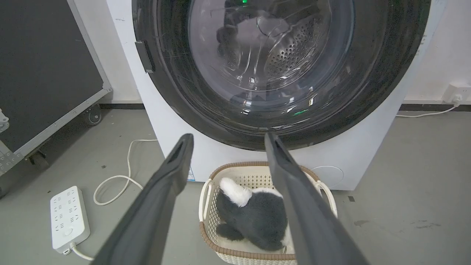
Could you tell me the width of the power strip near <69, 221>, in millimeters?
Around 113 millimeters across.

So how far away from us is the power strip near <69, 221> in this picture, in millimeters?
It's 547 millimeters away.

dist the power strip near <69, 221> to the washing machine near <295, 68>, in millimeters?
My estimate is 802 millimeters.

